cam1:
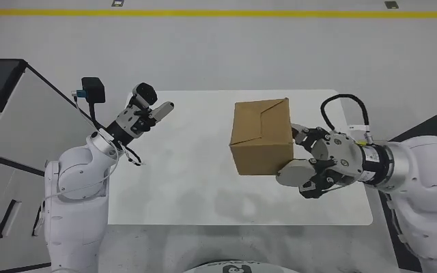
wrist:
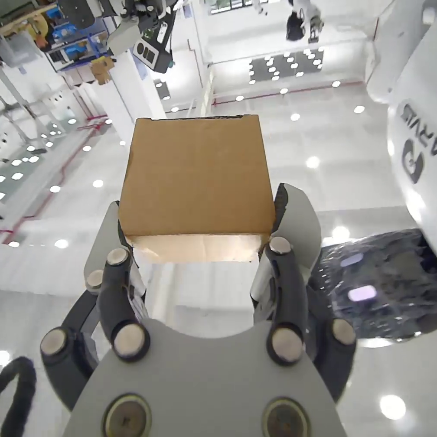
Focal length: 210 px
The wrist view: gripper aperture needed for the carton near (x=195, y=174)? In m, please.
0.08 m.

